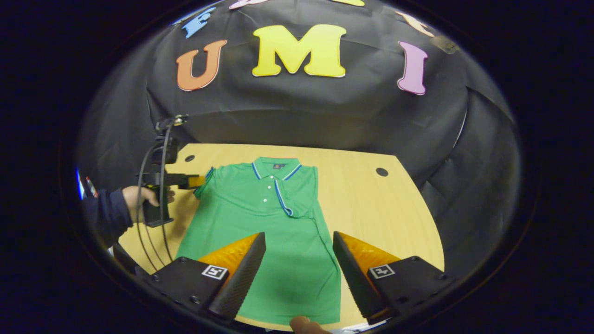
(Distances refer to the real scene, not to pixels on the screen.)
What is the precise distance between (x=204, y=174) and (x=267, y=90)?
0.44 m

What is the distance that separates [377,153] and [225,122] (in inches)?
29.19

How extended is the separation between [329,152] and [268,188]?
34.0 centimetres

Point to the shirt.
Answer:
(260,218)

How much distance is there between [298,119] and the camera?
22.68 inches

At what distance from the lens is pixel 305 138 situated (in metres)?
0.64

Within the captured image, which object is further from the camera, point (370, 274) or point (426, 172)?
point (426, 172)

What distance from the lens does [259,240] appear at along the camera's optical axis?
0.13 m

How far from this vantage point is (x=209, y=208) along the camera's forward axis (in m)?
0.37

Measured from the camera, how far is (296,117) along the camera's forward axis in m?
0.57

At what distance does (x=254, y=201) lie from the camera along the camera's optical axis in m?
0.41

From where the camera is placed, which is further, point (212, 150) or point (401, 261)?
point (212, 150)

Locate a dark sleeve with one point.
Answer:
(106, 213)

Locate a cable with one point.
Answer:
(162, 191)

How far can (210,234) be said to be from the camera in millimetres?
299

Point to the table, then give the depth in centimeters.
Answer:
(371,204), 40.4 centimeters

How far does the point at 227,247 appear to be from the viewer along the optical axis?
10.2 cm

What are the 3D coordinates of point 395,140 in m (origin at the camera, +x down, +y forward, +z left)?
(-0.164, 0.582, -0.461)

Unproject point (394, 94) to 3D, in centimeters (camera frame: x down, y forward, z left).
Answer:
(-34.7, 43.0, -38.7)

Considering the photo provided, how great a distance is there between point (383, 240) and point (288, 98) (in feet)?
2.02

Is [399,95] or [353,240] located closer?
[353,240]
